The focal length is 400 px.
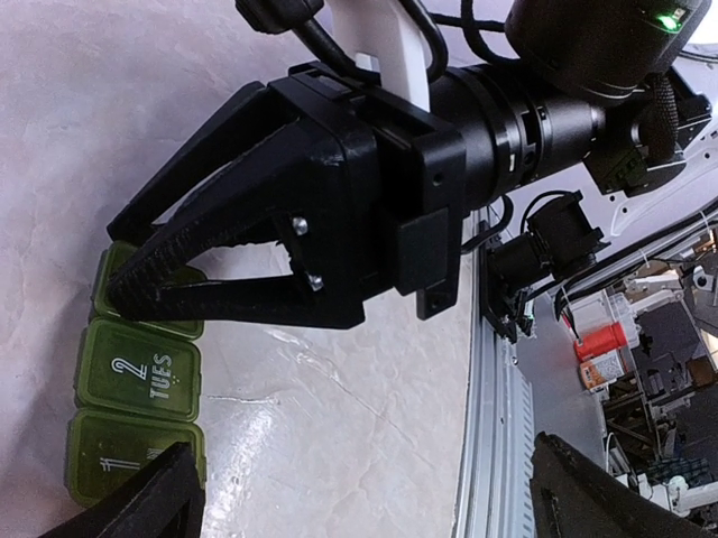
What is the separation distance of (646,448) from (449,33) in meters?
3.200

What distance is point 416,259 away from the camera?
0.105 meters

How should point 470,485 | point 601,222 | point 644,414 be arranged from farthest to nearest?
point 644,414, point 601,222, point 470,485

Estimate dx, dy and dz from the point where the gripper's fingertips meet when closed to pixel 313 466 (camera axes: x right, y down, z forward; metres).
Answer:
(-0.023, 0.040, 0.072)

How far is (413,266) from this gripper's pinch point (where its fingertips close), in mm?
55

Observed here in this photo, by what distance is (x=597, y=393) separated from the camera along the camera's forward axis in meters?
0.719

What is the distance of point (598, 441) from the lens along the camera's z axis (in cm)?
58.7

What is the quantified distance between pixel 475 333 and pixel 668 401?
3.165 metres

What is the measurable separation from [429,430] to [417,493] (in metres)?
0.046

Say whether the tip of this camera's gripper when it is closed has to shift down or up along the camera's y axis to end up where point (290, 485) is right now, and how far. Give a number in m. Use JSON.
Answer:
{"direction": "down", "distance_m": 0.043}

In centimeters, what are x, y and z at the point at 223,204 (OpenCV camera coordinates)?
(-3.3, -1.6, 9.2)

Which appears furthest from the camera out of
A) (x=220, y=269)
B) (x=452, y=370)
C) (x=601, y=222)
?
(x=601, y=222)

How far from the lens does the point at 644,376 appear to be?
3.085 metres

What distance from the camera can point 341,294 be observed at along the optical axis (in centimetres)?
11.9

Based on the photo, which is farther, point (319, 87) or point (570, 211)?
point (570, 211)

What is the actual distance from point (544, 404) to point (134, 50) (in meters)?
0.530

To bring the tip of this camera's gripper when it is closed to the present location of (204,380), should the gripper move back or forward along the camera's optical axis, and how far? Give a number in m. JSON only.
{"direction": "forward", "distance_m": 0.054}

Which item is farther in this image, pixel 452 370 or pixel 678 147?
pixel 452 370

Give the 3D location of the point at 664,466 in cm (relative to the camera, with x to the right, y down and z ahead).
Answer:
(208.4, 135.2, 191.1)

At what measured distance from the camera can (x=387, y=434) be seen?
0.214 meters

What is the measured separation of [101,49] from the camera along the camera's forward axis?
17.1 cm

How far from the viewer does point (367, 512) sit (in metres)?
0.174

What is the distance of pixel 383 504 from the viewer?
18.4cm

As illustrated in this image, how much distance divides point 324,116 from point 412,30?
0.033 m

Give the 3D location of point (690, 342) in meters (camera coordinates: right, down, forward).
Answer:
(3.233, 0.715, 2.894)

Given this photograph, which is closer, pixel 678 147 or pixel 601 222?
pixel 678 147

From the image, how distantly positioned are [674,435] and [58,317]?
3.416m
